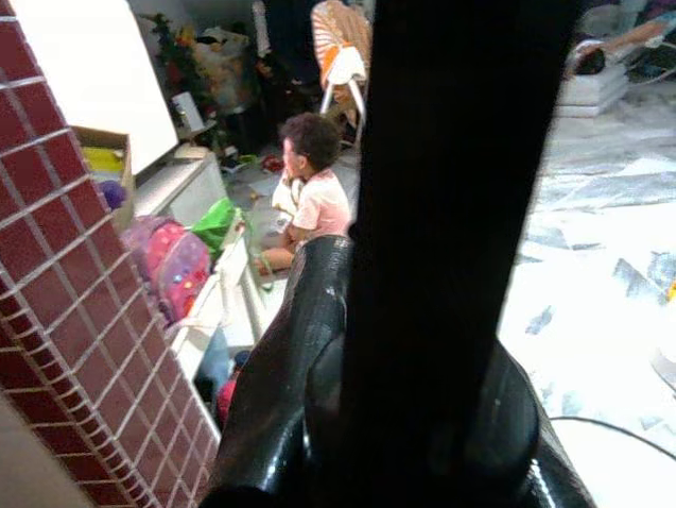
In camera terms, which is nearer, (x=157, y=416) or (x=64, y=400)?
(x=64, y=400)

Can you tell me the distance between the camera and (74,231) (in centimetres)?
45.5

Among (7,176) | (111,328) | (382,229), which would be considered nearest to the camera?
(382,229)

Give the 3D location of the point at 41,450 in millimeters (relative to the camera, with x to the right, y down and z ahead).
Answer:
(-323, 214, 468)

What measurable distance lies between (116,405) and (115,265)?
16.0cm

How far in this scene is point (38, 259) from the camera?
15.98 inches

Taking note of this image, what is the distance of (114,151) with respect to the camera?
0.91 metres

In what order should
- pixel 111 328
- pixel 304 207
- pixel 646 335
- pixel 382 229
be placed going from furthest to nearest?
pixel 304 207 > pixel 646 335 > pixel 111 328 > pixel 382 229

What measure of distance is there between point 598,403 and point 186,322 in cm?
84.5

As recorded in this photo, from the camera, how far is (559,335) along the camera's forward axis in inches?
41.25

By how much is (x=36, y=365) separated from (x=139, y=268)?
341mm

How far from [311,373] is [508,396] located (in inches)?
1.19

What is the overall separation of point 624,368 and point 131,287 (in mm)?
1005

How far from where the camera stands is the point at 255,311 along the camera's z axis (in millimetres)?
1086

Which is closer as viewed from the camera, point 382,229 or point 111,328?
point 382,229

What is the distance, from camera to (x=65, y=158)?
0.46 meters

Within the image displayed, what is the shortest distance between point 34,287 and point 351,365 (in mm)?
441

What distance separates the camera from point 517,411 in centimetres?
6.0

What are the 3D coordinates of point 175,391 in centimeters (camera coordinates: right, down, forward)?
(-22.8, 19.3, 60.1)

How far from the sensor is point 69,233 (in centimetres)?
44.7

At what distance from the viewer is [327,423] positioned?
2.49 inches

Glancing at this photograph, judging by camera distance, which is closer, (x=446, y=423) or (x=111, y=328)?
(x=446, y=423)

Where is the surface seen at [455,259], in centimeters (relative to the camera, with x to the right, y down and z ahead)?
(1.4, 0.1, 5.3)
